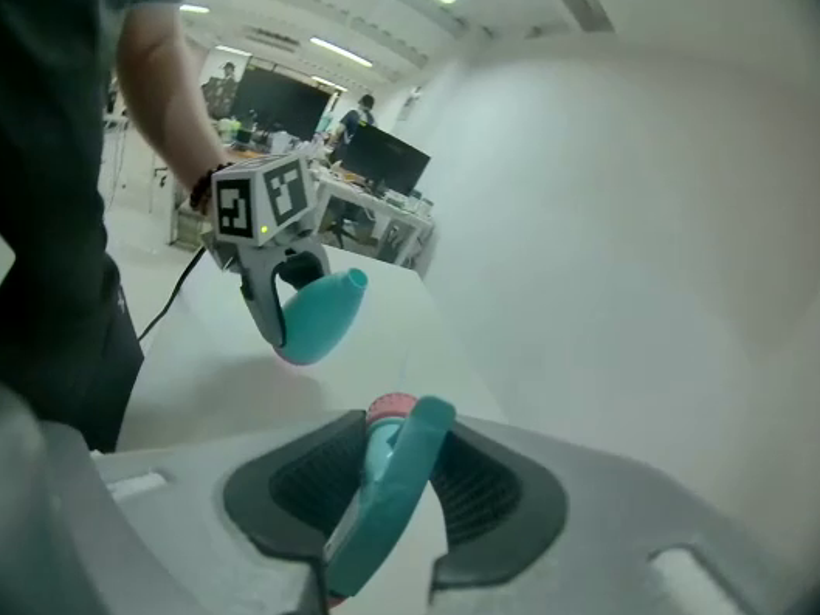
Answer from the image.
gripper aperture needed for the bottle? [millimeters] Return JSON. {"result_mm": 70}
